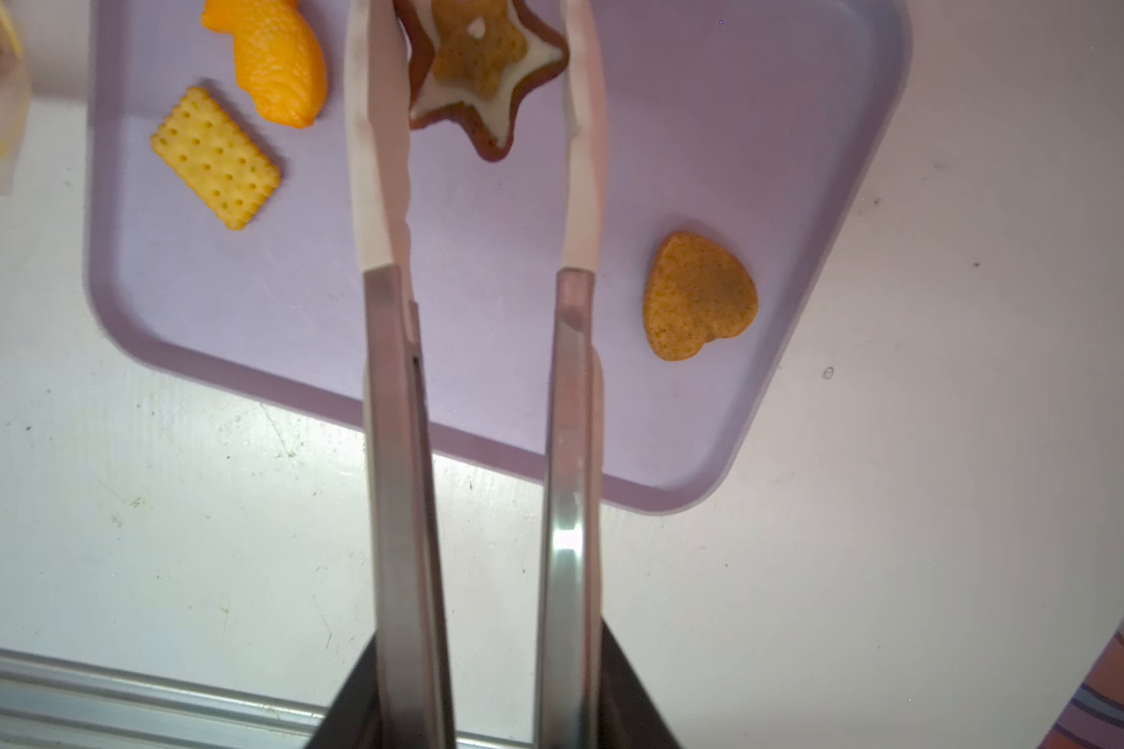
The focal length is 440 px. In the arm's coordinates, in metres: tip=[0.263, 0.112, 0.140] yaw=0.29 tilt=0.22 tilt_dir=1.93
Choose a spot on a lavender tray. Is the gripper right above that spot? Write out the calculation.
Lavender tray: pixel (755, 71)
Going straight down, the gripper lands at: (505, 410)
Gap right in the picture ≈ 0.104 m
Gap up in the picture ≈ 0.142 m
Picture right, in the arm's axes = (cos(yaw), sin(yaw)) = (cos(0.29), sin(0.29)) = (0.958, 0.286)
Picture up, in the arm's axes = (-sin(yaw), cos(yaw)) = (-0.286, 0.958)
Move = gap right · picture right + gap up · picture up = 0.104 · (0.958, 0.286) + 0.142 · (-0.286, 0.958) = (0.059, 0.166) m
Target = tip + move = (0.263, 0.112) + (0.059, 0.166) = (0.322, 0.278) m
Distance to move = √(0.059² + 0.166²) = 0.176 m
Lined up (within 0.02 m)? 0.176 ≥ 0.02, so no
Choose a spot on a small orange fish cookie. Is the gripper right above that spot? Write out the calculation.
Small orange fish cookie: pixel (251, 6)
Going straight down, the gripper lands at: (505, 410)
Gap right in the picture ≈ -0.100 m
Gap up in the picture ≈ 0.159 m
Picture right, in the arm's axes = (cos(yaw), sin(yaw)) = (cos(0.29), sin(0.29)) = (0.958, 0.286)
Picture up, in the arm's axes = (-sin(yaw), cos(yaw)) = (-0.286, 0.958)
Move = gap right · picture right + gap up · picture up = -0.100 · (0.958, 0.286) + 0.159 · (-0.286, 0.958) = (-0.141, 0.124) m
Target = tip + move = (0.263, 0.112) + (-0.141, 0.124) = (0.122, 0.236) m
Distance to move = √((-0.141)² + 0.124²) = 0.188 m
Lined up (within 0.02 m)? 0.188 ≥ 0.02, so no
